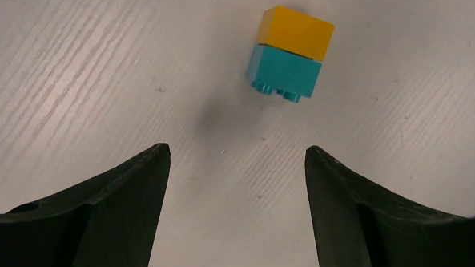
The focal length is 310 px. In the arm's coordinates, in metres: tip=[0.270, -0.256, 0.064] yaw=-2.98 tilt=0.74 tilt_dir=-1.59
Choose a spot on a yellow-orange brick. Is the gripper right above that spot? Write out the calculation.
Yellow-orange brick: pixel (290, 30)
Spot straight below the gripper: (226, 133)
Offset right in the picture: about 0.028 m
Offset up in the picture: about 0.058 m
Picture right, in the arm's axes = (cos(yaw), sin(yaw)) = (cos(-2.98), sin(-2.98)) = (-0.987, -0.161)
Picture up, in the arm's axes = (-sin(yaw), cos(yaw)) = (0.161, -0.987)
Move = offset right * picture right + offset up * picture up = 0.028 * (-0.987, -0.161) + 0.058 * (0.161, -0.987) = (-0.018, -0.062) m
Target = tip + move = (0.270, -0.256) + (-0.018, -0.062) = (0.252, -0.318) m
Distance to move = sqrt((-0.018)^2 + (-0.062)^2) = 0.065 m
Lined up (within 0.02 m)? 0.065 >= 0.02, so no
